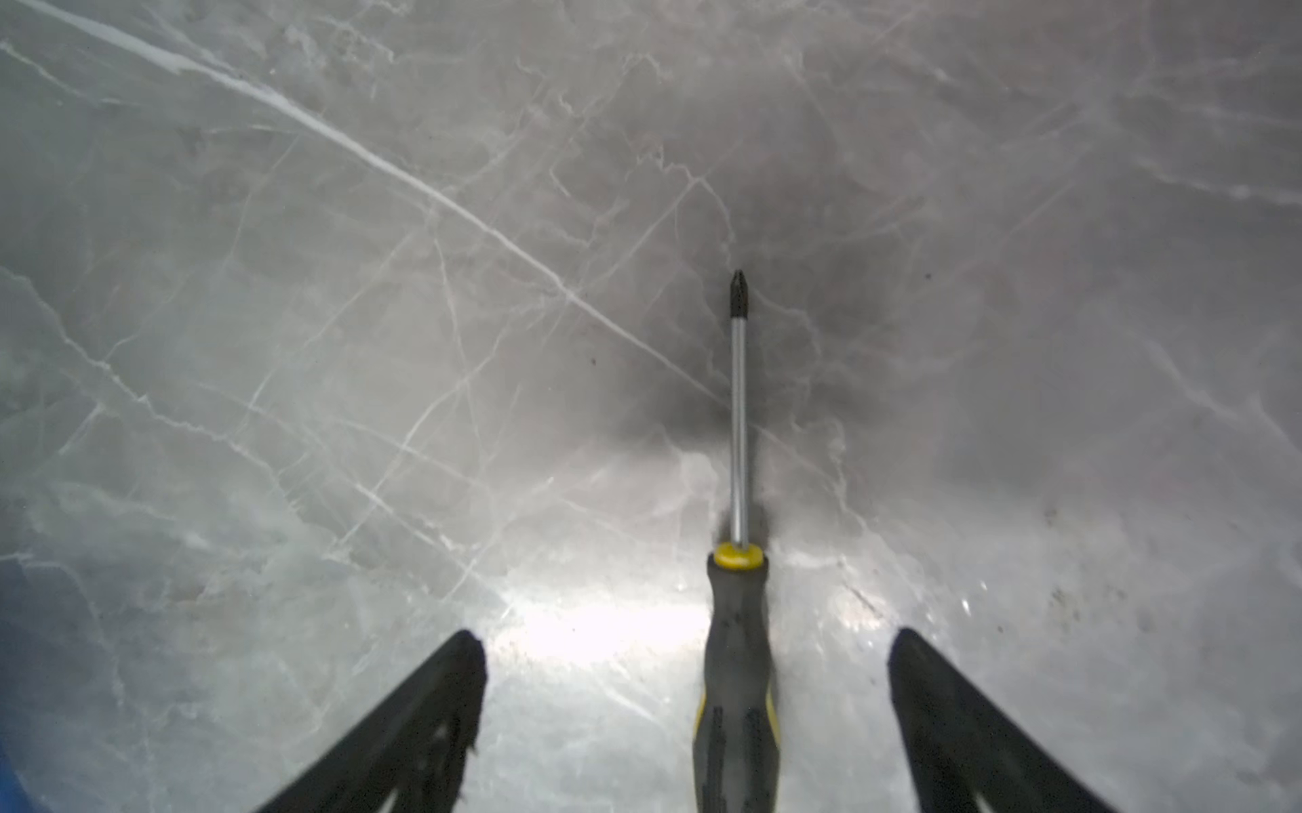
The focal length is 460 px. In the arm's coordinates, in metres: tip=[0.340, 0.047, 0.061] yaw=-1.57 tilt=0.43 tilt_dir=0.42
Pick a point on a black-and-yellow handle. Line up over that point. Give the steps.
Black-and-yellow handle: pixel (736, 669)
Going straight down, the gripper lands at: (702, 553)
Offset right in the image ≈ 0.011 m
Offset up in the image ≈ -0.023 m
Image right, in the arm's axes = (cos(yaw), sin(yaw)) = (cos(-1.57), sin(-1.57)) = (0.001, -1.000)
Image up, in the arm's axes = (-sin(yaw), cos(yaw)) = (1.000, 0.001)
Move = offset right · image right + offset up · image up = 0.011 · (0.001, -1.000) + (-0.023) · (1.000, 0.001) = (-0.023, -0.011) m
Target = tip + move = (0.340, 0.047) + (-0.023, -0.011) = (0.317, 0.036) m
Distance to move = √((-0.023)² + (-0.011)²) = 0.025 m
Lined up before moving (within 0.02 m)? 0.025 ≥ 0.02, so no
